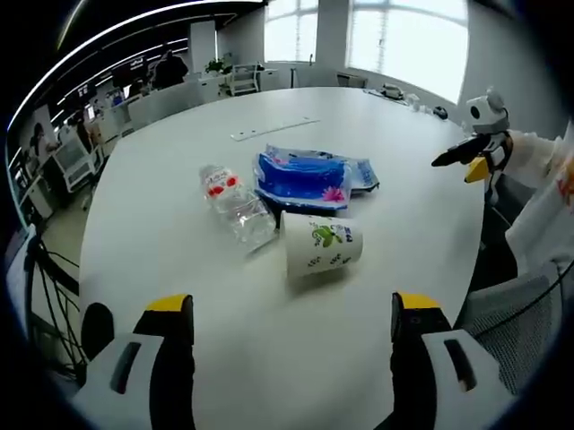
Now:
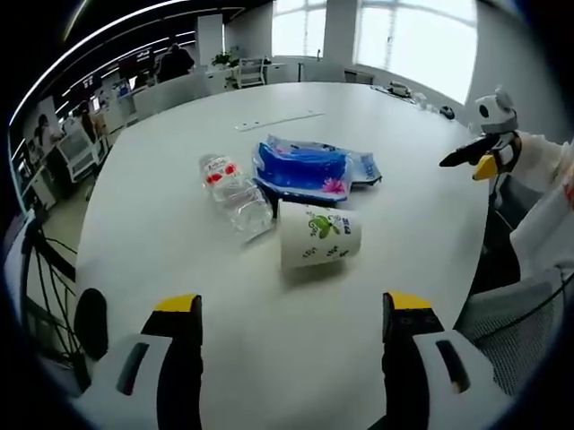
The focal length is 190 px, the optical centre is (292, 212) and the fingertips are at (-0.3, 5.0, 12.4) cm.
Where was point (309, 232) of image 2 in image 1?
[313, 242]
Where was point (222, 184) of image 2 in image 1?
[224, 196]
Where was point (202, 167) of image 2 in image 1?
[203, 179]
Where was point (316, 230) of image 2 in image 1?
[319, 240]
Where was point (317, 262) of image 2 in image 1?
[322, 269]
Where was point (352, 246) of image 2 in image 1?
[355, 253]
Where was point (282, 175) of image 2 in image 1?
[283, 185]
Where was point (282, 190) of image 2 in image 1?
[284, 200]
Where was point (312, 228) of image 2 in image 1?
[316, 238]
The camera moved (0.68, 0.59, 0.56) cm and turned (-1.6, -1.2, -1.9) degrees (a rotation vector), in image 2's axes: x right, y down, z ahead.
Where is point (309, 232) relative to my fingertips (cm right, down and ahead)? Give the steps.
Match in image 1: (313, 242)
Lens distortion: small
Without the rotation = (313, 242) rotated by (1.6, 1.2, 1.9) degrees = (316, 237)
Disparity in x = 316 − 309 = 7 px, too small to triangulate
Estimated depth ≈ 17.0 cm
Right of the camera = (x − centre x) × depth / focal length = (309 − 292) × 17.0 / 190 = 1.5 cm
Down from the camera = (y − centre y) × depth / focal length = (232 − 212) × 17.0 / 190 = 1.8 cm
Offset = (right, down, depth) − fingertips = (1.5, 1.8, 17.0) − (-0.3, 5.0, 12.4) = (1.8, -3.2, 4.6) cm
Between the fingers? no
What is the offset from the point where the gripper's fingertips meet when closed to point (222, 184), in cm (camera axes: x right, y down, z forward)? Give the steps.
Match in image 1: (224, 196)
Lens distortion: small
Without the rotation = (224, 196) rotated by (1.6, 1.2, 1.9) degrees = (229, 189)
Disparity in x = 229 − 222 = 7 px, too small to triangulate
Estimated depth ≈ 21.9 cm
Right of the camera ≈ -8.5 cm
Down from the camera ≈ -3.5 cm
Offset = (right, down, depth) − fingertips = (-8.5, -3.5, 21.9) − (-0.3, 5.0, 12.4) = (-8.2, -8.5, 9.5) cm
Between the fingers? no
